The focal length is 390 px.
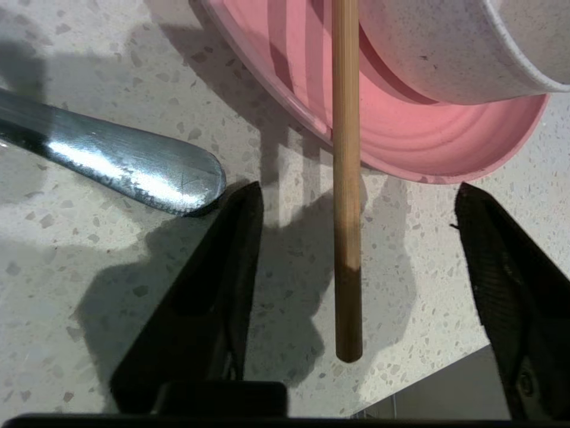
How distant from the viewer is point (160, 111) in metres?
0.118

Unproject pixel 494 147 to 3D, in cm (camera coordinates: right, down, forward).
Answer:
(9.2, -2.9, 16.0)

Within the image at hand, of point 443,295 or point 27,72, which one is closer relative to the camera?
point 27,72

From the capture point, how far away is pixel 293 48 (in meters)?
0.136

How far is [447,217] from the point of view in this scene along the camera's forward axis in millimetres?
183

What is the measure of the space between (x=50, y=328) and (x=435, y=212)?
0.155 m

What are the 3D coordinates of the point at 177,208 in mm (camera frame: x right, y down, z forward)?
(-32, -1, 118)

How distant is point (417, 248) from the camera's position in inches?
6.80

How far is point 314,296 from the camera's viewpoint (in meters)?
0.145

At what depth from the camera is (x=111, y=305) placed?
11.2 centimetres

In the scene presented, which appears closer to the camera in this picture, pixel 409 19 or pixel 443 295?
pixel 409 19

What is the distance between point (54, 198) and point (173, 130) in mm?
37

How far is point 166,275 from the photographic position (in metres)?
0.119

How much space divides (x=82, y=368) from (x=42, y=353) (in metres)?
0.011

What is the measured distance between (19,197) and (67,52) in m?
0.040

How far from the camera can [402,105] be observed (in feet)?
0.530

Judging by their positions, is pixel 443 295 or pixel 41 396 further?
pixel 443 295

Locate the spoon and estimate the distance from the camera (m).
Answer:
(90,157), 0.107 m
